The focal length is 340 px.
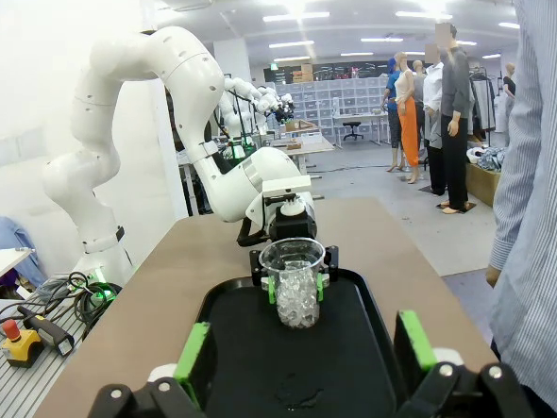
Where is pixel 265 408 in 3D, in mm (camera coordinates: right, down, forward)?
(-12, 204, 313)

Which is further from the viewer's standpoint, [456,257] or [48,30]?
[456,257]

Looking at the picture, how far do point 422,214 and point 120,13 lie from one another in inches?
116.08

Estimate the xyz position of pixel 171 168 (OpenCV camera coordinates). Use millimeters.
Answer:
(-623, -239, 1932)

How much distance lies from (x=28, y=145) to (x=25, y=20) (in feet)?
2.765

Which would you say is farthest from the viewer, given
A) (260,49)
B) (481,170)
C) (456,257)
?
(260,49)

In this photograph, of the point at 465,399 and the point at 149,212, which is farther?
the point at 149,212

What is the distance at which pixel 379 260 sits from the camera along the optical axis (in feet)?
1.904

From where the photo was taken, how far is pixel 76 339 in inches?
25.44

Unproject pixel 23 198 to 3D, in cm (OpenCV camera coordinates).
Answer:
(-176.8, -8.4, 192.9)

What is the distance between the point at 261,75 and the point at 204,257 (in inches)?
211.78

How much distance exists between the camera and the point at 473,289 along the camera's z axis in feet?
6.025

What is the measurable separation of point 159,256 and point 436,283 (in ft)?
1.925

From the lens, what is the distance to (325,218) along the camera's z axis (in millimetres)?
826

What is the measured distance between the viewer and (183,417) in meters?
0.080

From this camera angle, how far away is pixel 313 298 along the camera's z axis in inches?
16.71

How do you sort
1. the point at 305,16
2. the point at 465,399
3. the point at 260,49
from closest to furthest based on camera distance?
the point at 465,399
the point at 305,16
the point at 260,49

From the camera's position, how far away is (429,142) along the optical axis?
3450 millimetres

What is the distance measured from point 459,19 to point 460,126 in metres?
3.354

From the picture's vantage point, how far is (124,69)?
62.8 cm

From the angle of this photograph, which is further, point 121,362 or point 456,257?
point 456,257

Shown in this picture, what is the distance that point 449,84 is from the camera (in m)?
2.652

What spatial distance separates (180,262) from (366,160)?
4987mm
